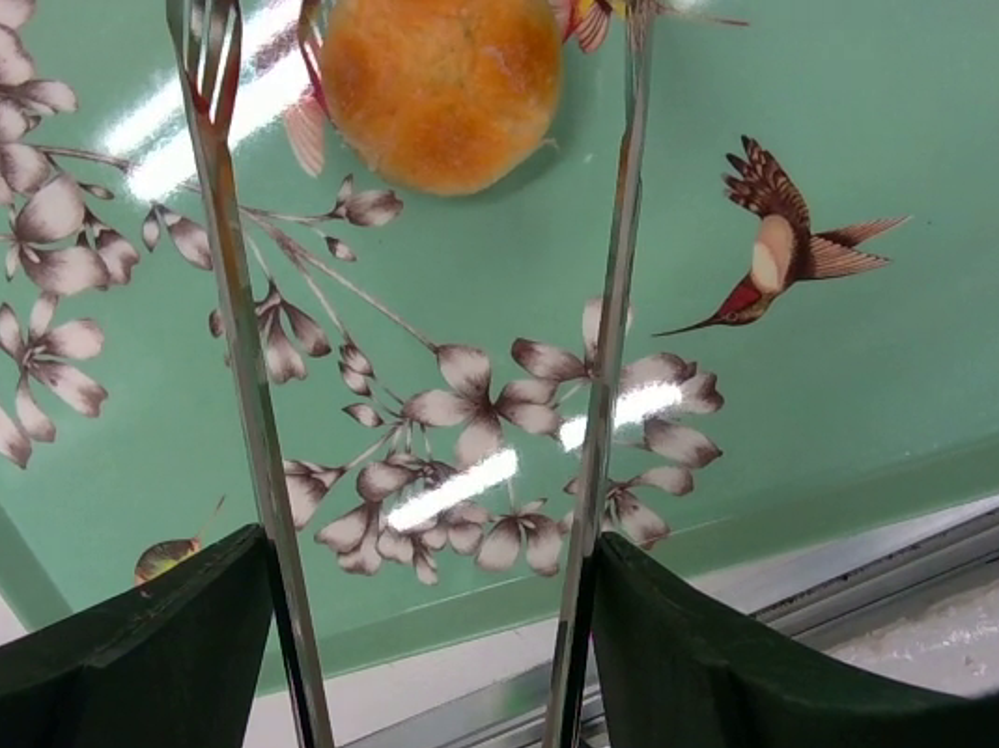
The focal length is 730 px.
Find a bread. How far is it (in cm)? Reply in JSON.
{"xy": [439, 88], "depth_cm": 19.5}
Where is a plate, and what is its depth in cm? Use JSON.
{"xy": [867, 381], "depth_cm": 25.1}
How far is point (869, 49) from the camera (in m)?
0.213
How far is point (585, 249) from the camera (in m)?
0.243
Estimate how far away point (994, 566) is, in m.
0.285
